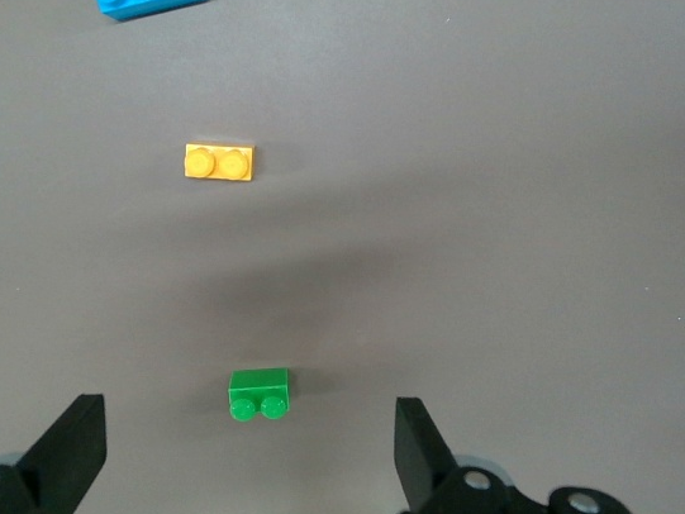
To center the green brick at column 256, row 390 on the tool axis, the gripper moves 1.9 centimeters to the left and 14.6 centimeters down.
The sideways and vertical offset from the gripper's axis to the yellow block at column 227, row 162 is 4.3 centimeters to the left and 9.1 centimeters up.
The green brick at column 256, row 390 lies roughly 37.1 centimeters from the fingertips.
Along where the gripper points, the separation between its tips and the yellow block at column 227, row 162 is 30.4 centimeters.
